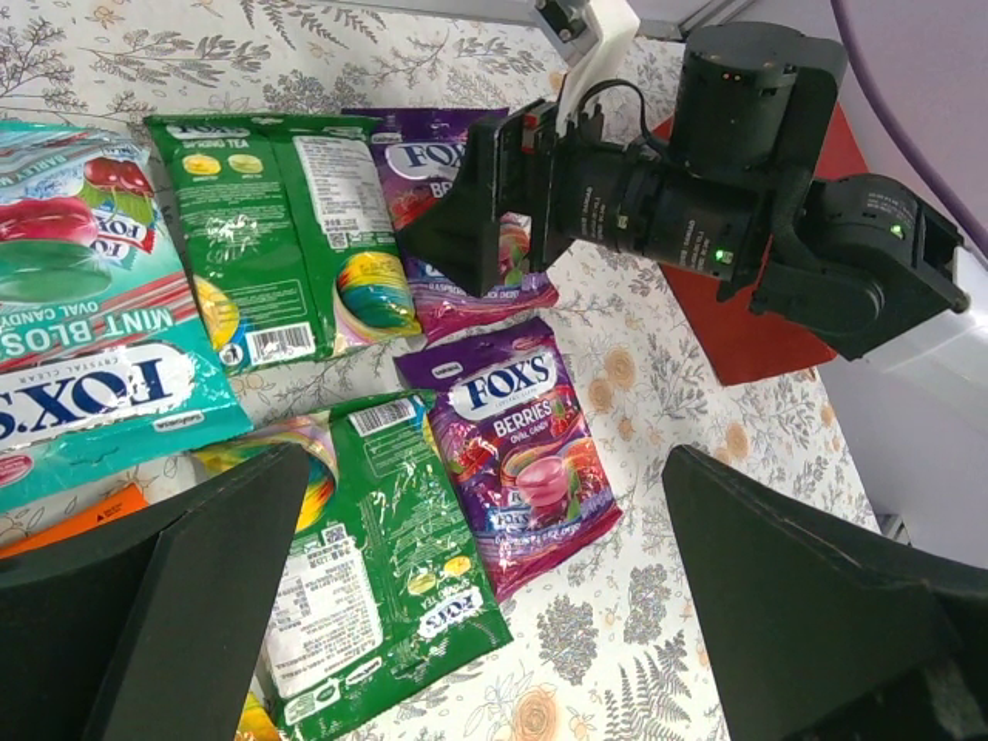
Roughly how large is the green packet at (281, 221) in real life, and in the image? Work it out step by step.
Real size ≈ 14.7 cm
Edges: (259, 114), (310, 359)
Size in the image = √((310 - 259)² + (359 - 114)²) = 250 px
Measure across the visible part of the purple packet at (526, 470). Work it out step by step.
Real size ≈ 17.1 cm
Edges: (470, 339), (566, 560)
Size in the image = √((566 - 470)² + (560 - 339)²) = 241 px
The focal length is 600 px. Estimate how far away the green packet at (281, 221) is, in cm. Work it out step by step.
Distance from the camera = focal length · real size / size in the image = 600 · 14.7 / 250 = 35.3 cm
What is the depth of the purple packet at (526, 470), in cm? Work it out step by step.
Distance from the camera = focal length · real size / size in the image = 600 · 17.1 / 241 = 42.6 cm
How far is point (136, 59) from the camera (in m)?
0.340
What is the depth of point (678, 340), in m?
0.604
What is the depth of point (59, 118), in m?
0.308
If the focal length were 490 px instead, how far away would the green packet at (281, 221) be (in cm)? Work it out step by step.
Distance from the camera = focal length · real size / size in the image = 490 · 14.7 / 250 = 28.8 cm
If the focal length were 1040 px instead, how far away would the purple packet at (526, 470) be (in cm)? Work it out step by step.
Distance from the camera = focal length · real size / size in the image = 1040 · 17.1 / 241 = 73.8 cm
